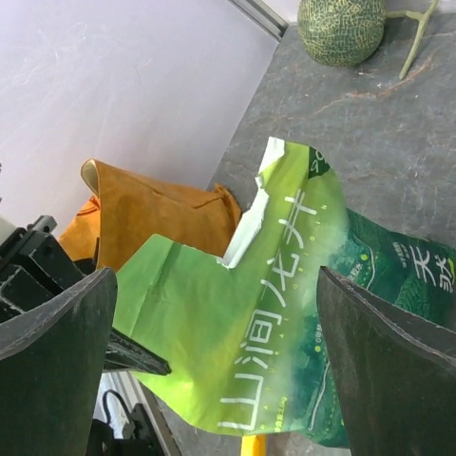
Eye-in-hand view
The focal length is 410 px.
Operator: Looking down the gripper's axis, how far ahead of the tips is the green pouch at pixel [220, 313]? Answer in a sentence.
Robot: The remaining forward travel before the fingers are even with the green pouch is 5.4 cm.
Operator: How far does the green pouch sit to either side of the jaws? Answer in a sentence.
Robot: The left/right gap between the gripper fingers and the green pouch measures 0.3 cm right.
